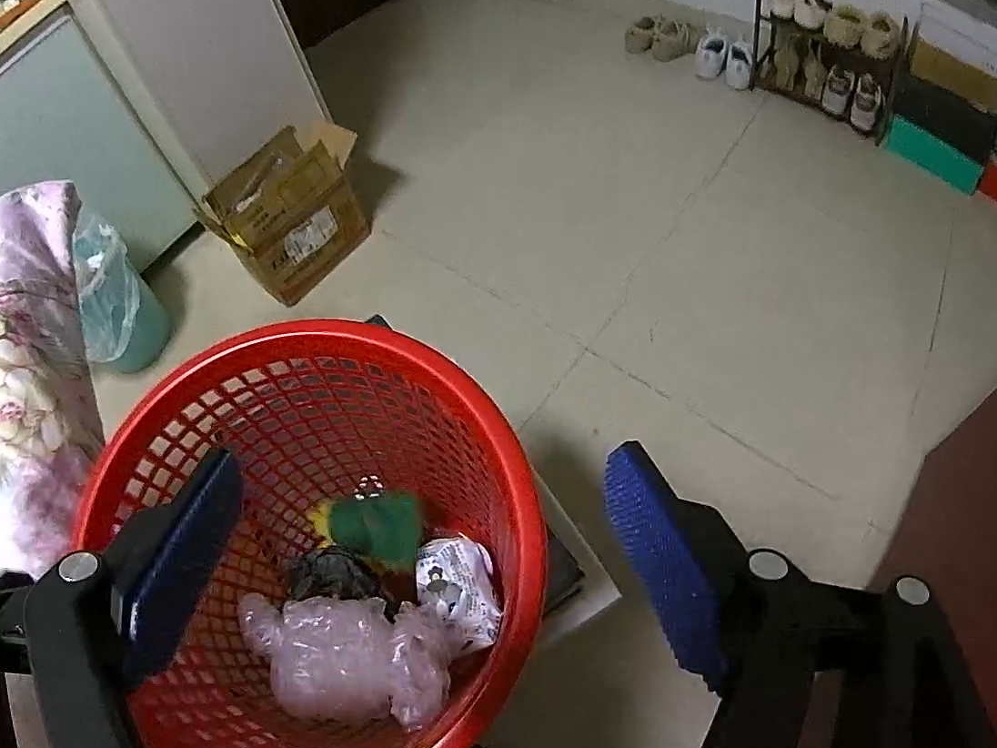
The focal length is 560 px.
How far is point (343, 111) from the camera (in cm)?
162.2
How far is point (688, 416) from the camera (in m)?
0.82
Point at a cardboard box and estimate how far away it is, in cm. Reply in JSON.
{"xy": [290, 215], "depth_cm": 107.8}
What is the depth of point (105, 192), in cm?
117.1
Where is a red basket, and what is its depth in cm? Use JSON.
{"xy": [316, 409], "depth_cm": 27.9}
